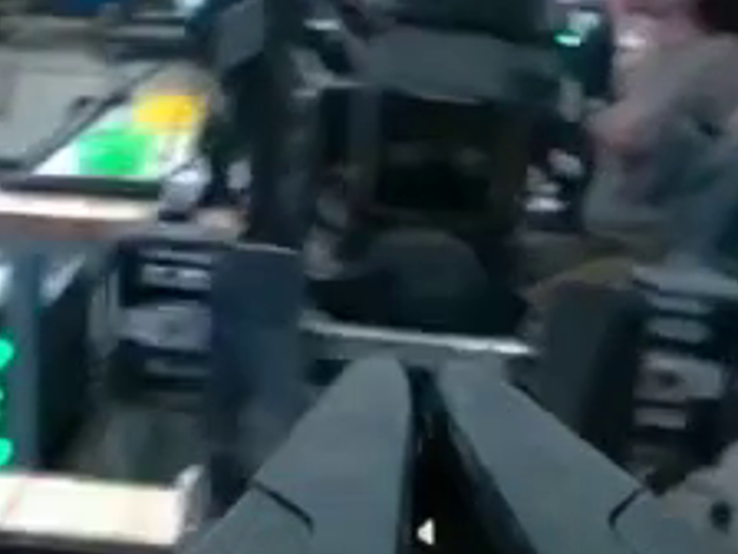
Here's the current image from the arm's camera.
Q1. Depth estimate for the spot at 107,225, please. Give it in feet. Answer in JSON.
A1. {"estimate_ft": 5.8}

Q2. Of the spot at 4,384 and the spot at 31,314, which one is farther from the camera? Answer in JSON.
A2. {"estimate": "spot at 4,384"}

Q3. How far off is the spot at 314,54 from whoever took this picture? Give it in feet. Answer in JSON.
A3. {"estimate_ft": 2.0}

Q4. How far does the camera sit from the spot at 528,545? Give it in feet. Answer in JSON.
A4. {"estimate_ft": 0.2}

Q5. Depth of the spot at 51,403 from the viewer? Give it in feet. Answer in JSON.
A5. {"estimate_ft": 6.8}

